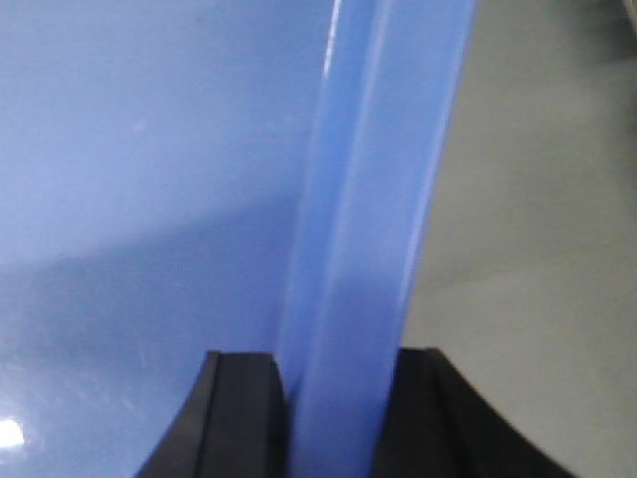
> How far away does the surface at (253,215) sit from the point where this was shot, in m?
0.169 metres
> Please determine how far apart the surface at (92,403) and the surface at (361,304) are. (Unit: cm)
9.4 centimetres
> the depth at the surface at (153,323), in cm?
16.5 centimetres
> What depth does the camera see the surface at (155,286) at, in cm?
16.4 centimetres
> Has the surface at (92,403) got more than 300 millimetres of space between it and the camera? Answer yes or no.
no
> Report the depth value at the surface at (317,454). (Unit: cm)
9.6 centimetres
